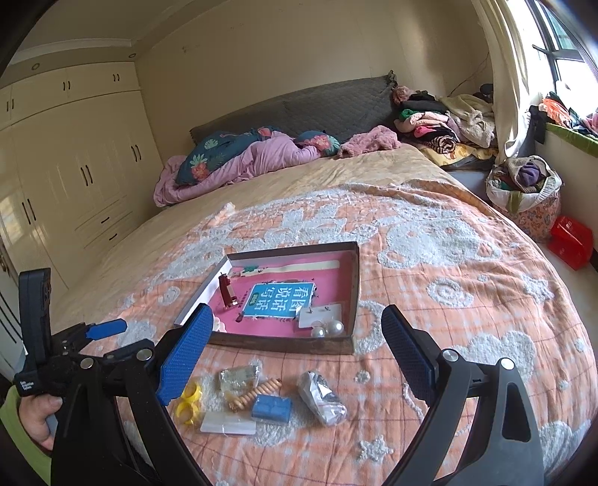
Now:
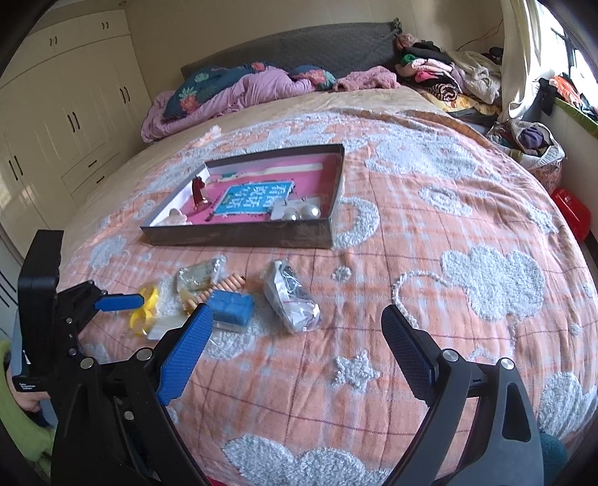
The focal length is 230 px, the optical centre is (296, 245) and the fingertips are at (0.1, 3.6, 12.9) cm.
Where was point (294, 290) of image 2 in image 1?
[326, 396]
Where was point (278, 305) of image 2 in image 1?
[314, 407]
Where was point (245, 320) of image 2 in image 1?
[287, 418]
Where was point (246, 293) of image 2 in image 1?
[284, 395]
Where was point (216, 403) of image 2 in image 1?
[266, 478]
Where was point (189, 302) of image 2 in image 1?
[235, 402]
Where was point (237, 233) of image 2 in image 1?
[271, 343]
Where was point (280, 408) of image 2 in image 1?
[318, 478]
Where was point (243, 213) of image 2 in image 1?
[272, 317]
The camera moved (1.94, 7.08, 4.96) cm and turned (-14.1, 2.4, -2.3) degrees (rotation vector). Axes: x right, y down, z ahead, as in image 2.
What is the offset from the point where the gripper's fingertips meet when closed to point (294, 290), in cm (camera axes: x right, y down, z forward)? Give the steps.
In image 1: (326, 396)
Lens distortion: too large to triangulate
Depth by eye ≈ 20.0 cm
Right of the camera = (x - centre x) · depth / focal length = (294 - 296) · 20.0 / 230 = -0.2 cm
Down from the camera = (y - centre y) · depth / focal length = (290 - 245) · 20.0 / 230 = 3.9 cm
Offset = (right, down, depth) - fingertips = (-0.2, 3.9, 20.0) - (0.1, 3.6, 12.9) = (-0.3, 0.3, 7.1) cm
Would the fingertips close on that exact spot? no
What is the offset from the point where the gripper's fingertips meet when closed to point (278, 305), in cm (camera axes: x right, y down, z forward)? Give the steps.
In image 1: (314, 407)
Lens distortion: too large to triangulate
Depth by eye ≈ 19.6 cm
Right of the camera = (x - centre x) · depth / focal length = (278 - 296) · 19.6 / 230 = -1.5 cm
Down from the camera = (y - centre y) · depth / focal length = (305 - 245) · 19.6 / 230 = 5.1 cm
Offset = (right, down, depth) - fingertips = (-1.5, 5.1, 19.6) - (0.1, 3.6, 12.9) = (-1.6, 1.5, 6.7) cm
Would the fingertips close on that exact spot? no
